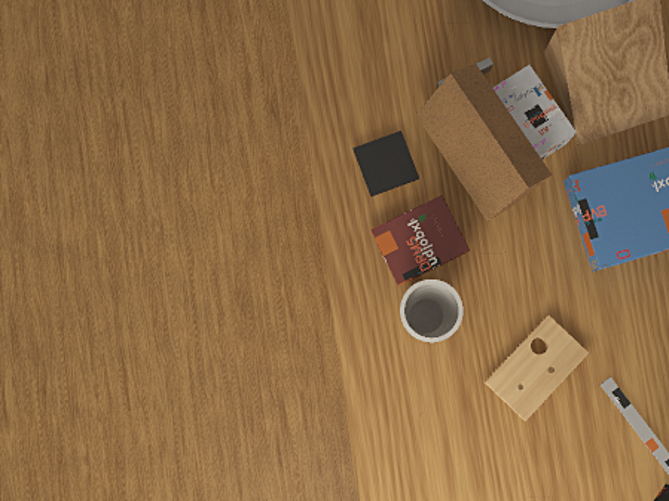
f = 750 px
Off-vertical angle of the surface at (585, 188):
90 degrees
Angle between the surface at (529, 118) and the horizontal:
0 degrees
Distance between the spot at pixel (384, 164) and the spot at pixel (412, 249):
11 centimetres
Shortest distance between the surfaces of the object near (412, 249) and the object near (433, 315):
2 centimetres
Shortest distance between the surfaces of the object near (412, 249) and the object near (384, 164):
3 centimetres
